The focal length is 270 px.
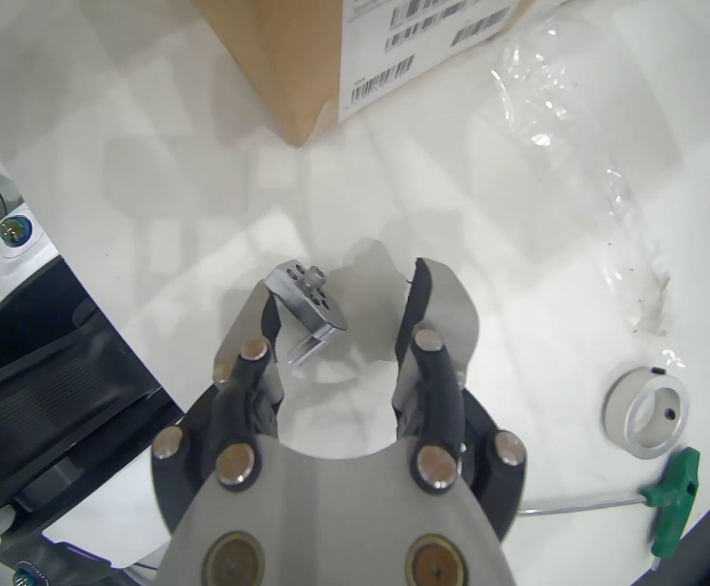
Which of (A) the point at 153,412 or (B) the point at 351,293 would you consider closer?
(B) the point at 351,293

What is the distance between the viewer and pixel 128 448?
385 millimetres

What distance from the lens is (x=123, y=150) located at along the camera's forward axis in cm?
13.4

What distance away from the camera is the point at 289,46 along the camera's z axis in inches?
2.86

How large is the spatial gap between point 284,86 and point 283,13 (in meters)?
0.026

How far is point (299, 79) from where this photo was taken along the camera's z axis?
87 mm

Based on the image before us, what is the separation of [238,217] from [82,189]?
87 mm

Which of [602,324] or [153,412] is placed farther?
[153,412]

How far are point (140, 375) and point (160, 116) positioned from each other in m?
0.458

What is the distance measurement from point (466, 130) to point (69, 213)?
21.8 cm

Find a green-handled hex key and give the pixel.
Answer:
(671, 500)

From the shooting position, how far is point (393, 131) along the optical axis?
13.6cm

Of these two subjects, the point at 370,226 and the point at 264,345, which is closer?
the point at 264,345

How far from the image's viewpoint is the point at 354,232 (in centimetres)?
13.8

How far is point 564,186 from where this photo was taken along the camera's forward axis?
13.8 centimetres

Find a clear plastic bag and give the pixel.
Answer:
(582,138)

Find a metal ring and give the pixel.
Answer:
(646, 413)

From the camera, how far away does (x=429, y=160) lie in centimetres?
13.7

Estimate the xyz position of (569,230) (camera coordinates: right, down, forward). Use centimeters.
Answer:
(12.3, -2.9, 13.9)

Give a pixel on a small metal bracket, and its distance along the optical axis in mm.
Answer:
[307,307], 107 mm

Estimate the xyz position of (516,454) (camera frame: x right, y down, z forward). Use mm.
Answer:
(44, 45, 65)
